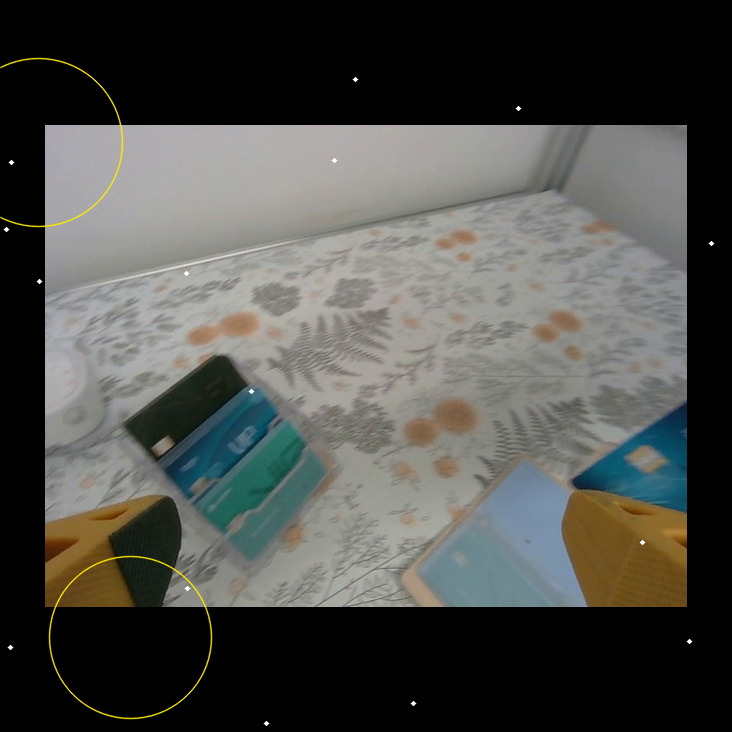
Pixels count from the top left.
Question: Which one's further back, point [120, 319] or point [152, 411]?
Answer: Point [120, 319] is further away.

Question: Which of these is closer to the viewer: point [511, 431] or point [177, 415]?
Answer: Point [177, 415] is closest.

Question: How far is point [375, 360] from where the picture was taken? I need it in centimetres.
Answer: Somewhere near 41.8 centimeters.

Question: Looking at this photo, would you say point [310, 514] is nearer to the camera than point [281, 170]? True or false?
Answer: True

